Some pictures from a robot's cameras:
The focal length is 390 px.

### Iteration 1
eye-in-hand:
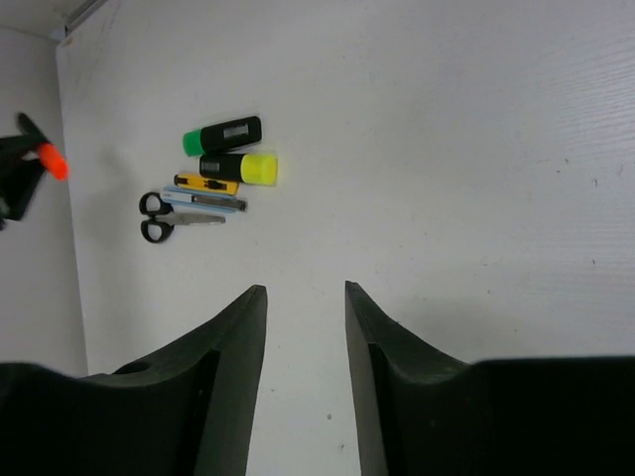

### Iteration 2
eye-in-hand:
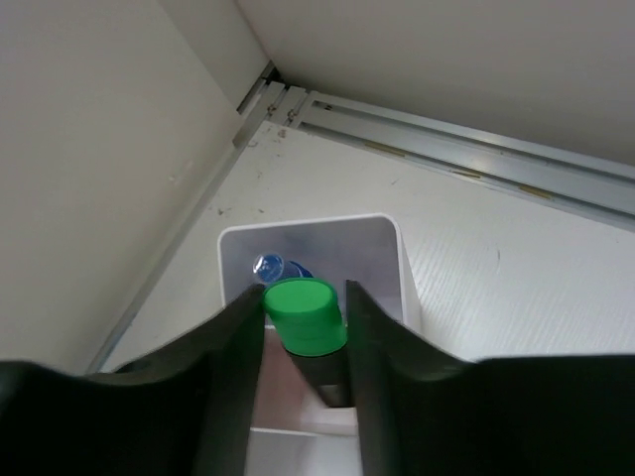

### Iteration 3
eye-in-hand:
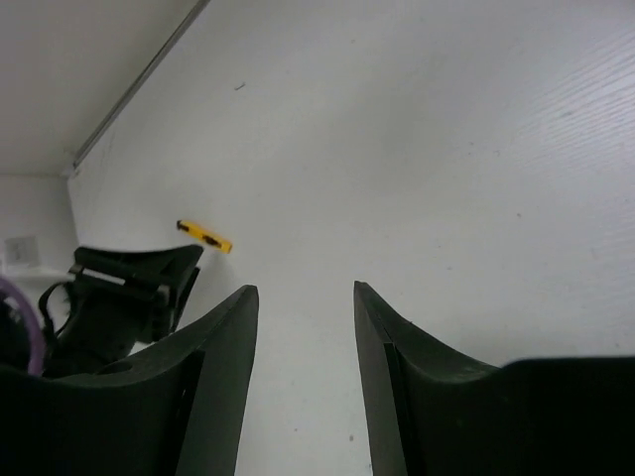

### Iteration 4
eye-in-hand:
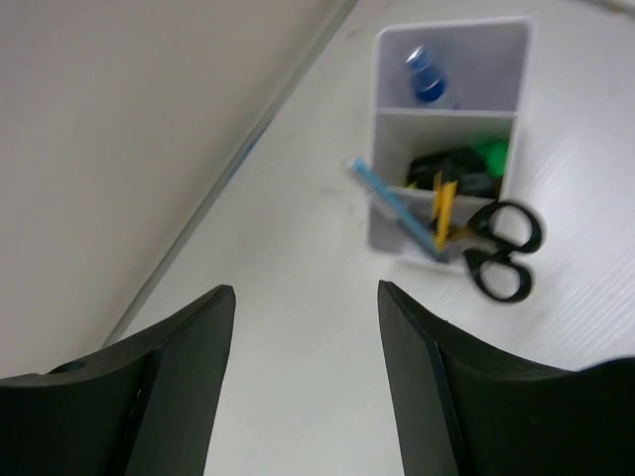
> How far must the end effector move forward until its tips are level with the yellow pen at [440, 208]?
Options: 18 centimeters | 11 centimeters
11 centimeters
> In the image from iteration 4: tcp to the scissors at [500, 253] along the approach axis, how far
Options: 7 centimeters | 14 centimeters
7 centimeters
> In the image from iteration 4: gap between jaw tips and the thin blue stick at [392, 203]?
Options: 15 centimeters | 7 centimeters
15 centimeters
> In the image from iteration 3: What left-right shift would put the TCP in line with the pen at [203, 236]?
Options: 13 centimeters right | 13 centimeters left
13 centimeters left
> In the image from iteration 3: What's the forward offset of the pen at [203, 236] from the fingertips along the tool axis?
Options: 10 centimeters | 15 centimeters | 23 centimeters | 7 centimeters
23 centimeters
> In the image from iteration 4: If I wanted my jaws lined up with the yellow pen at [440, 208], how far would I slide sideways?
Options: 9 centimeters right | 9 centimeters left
9 centimeters right
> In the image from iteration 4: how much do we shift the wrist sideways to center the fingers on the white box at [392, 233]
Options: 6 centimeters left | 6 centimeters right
6 centimeters right
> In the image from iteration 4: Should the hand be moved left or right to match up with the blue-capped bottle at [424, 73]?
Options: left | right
right
